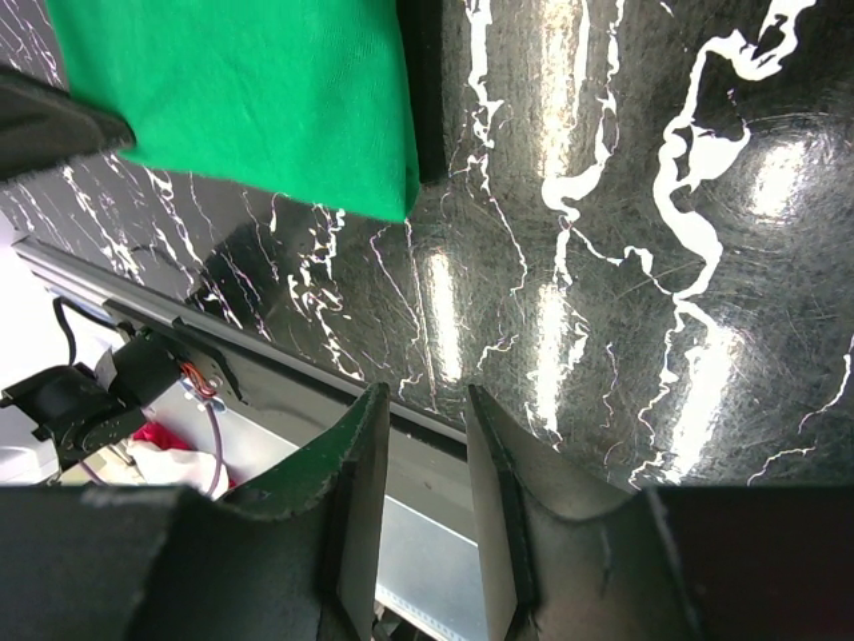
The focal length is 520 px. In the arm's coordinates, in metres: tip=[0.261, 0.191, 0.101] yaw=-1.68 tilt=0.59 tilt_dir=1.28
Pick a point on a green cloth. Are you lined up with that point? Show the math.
Green cloth: at (268, 94)
Spot straight below the gripper: (557, 235)
Gap right in the image: about -0.116 m
Gap up in the image: about 0.041 m
Image right, in the arm's axes = (cos(yaw), sin(yaw)) = (cos(-1.68), sin(-1.68)) = (-0.109, -0.994)
Image up, in the arm's axes = (-sin(yaw), cos(yaw)) = (0.994, -0.109)
Move = gap right * image right + gap up * image up = -0.116 * (-0.109, -0.994) + 0.041 * (0.994, -0.109) = (0.053, 0.111) m
Goal = tip + move = (0.261, 0.191) + (0.053, 0.111) = (0.314, 0.302) m
Distance to move = sqrt(0.053^2 + 0.111^2) = 0.123 m
Lined up (within 0.02 m)? 0.123 >= 0.02, so no
